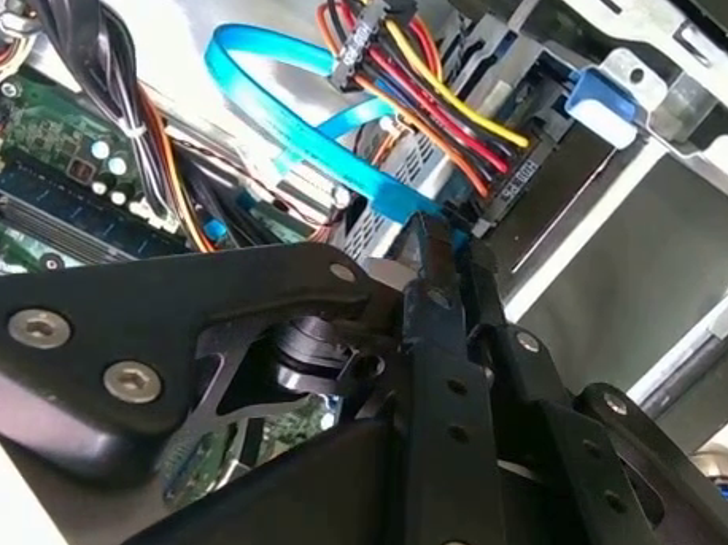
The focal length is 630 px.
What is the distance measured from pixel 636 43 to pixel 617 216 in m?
0.135

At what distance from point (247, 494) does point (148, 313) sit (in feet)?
0.091

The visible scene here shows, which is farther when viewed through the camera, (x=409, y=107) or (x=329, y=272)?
(x=409, y=107)

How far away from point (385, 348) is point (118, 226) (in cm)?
22.2

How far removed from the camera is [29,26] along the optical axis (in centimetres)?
24.4

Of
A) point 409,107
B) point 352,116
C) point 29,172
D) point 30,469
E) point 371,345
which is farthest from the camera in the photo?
point 29,172

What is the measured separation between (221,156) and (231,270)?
0.165 meters

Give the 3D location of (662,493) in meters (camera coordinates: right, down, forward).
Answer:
(0.049, 0.037, 0.100)

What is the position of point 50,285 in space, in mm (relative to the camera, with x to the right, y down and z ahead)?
(-38, 2, 79)

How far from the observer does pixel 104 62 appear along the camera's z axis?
216mm

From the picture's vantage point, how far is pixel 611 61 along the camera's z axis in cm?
13.9

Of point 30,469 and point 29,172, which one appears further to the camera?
point 29,172

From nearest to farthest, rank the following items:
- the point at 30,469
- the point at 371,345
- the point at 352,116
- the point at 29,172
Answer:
the point at 30,469, the point at 371,345, the point at 352,116, the point at 29,172

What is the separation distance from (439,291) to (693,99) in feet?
0.266

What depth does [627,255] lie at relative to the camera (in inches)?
9.44

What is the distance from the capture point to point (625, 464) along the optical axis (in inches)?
4.16

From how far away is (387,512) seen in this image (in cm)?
7.1

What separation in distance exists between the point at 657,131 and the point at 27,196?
25.5 centimetres

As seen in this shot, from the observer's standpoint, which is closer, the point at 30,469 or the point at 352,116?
the point at 30,469

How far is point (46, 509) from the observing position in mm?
64

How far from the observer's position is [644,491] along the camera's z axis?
102 millimetres

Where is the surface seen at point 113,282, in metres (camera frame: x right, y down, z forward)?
(-0.033, 0.001, 0.084)

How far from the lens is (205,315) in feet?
0.284
